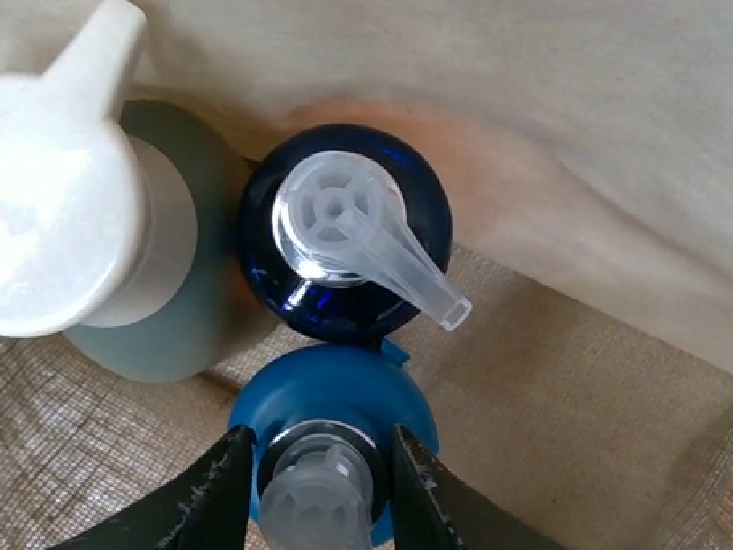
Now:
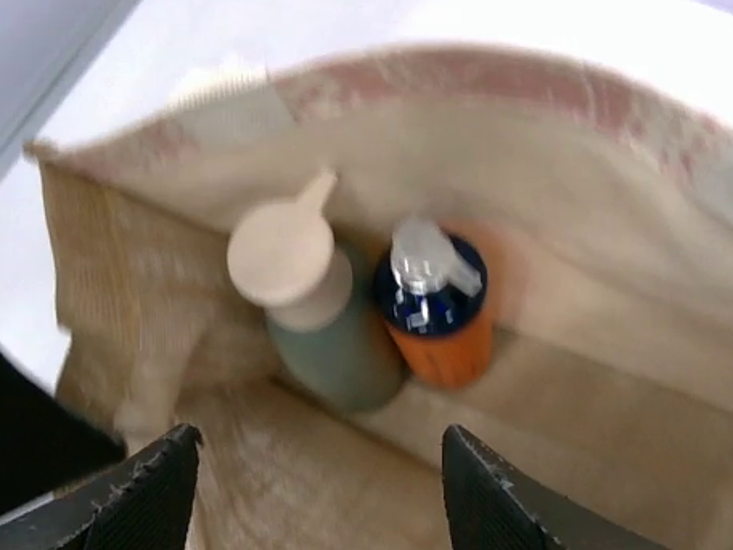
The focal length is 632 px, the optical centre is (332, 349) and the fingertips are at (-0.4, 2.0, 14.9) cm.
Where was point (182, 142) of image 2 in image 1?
out of view
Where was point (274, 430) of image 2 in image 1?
[86, 392]
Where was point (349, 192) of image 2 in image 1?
[182, 32]
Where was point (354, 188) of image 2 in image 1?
[191, 27]
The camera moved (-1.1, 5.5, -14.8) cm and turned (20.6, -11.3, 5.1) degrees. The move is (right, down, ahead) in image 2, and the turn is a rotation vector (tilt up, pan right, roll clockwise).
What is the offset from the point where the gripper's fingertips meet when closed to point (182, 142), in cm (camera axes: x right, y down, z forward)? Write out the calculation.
Same point in image 1: out of view, so can't triangulate
Depth ≈ 23.9 cm
Right of the camera = (x - centre x) * depth / focal length = (182 - 332) * 23.9 / 632 = -5.7 cm
Down from the camera = (y - centre y) * depth / focal length = (142 - 349) * 23.9 / 632 = -7.8 cm
Offset = (right, down, depth) - fingertips = (-5.7, -7.8, 23.9) - (-0.4, 2.0, 14.9) = (-5.3, -9.8, 9.0) cm
Between the fingers? no
